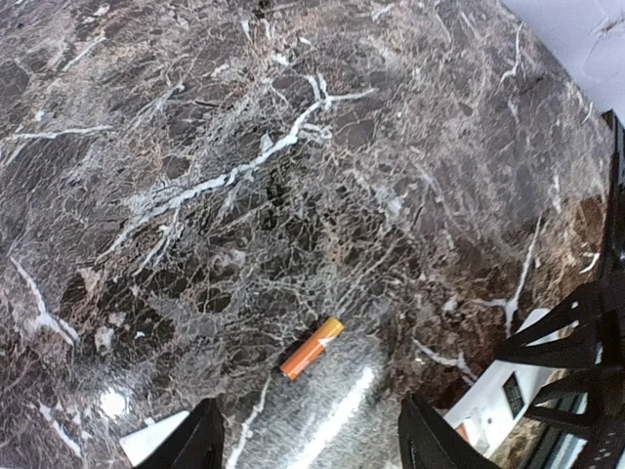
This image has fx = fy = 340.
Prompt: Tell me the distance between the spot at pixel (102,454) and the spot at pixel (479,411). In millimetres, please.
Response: The 3D distance between the spot at pixel (102,454) and the spot at pixel (479,411) comes to 234 mm.

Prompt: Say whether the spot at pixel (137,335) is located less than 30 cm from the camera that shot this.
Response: Yep

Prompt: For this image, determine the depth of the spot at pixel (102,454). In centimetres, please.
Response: The estimated depth of the spot at pixel (102,454) from the camera is 14 cm.

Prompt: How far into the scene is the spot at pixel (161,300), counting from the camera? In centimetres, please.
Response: The spot at pixel (161,300) appears at a camera distance of 18 cm.

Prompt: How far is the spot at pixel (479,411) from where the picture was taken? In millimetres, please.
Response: Looking through the camera, the spot at pixel (479,411) is about 173 mm away.

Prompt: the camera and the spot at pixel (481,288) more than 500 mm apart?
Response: Nope

